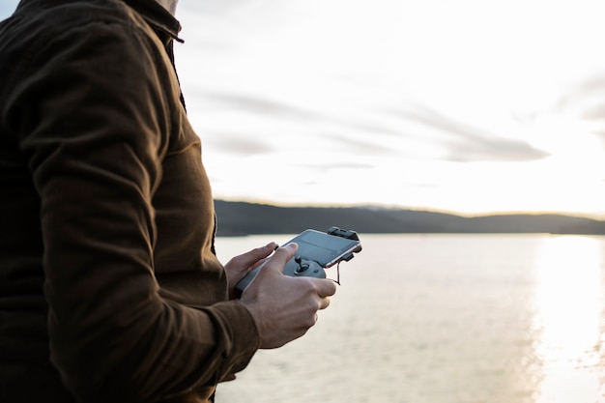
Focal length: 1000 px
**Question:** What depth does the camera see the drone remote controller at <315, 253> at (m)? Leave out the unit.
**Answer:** 1.262

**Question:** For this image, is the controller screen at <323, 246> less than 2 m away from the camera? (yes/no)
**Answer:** Yes.

